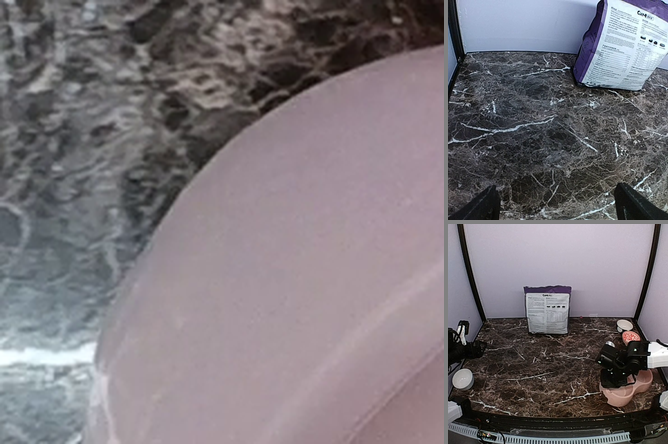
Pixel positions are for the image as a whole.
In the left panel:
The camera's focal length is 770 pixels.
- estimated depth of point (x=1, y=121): 163 mm
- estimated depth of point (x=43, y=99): 162 mm
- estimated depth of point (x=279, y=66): 158 mm
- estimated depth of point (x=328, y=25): 156 mm
